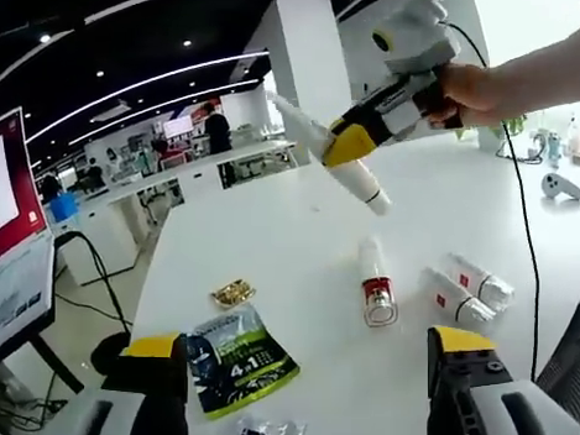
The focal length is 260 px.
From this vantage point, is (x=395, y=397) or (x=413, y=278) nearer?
(x=395, y=397)

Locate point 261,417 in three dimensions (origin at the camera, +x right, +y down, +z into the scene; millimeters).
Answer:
(-30, 191, 196)

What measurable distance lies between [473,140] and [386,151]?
54.2cm

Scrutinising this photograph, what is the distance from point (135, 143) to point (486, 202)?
233.01 inches

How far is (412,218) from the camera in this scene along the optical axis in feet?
1.66

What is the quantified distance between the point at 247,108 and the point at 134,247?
4280 millimetres

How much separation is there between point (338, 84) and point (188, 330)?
9.789ft

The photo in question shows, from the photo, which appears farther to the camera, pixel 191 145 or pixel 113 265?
pixel 191 145

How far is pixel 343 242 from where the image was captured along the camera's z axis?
1.582 ft

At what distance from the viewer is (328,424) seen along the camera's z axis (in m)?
0.18

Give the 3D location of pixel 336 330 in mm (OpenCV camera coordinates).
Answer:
(55, 135, 288)

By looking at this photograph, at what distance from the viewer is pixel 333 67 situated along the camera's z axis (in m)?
2.61

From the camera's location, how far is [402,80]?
0.23m

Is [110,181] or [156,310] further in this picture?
[110,181]

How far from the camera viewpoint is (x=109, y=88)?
3687 mm

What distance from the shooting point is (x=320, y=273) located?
40.6cm

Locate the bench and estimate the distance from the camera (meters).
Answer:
(306, 236), 0.541 meters

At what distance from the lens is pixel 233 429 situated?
0.606ft
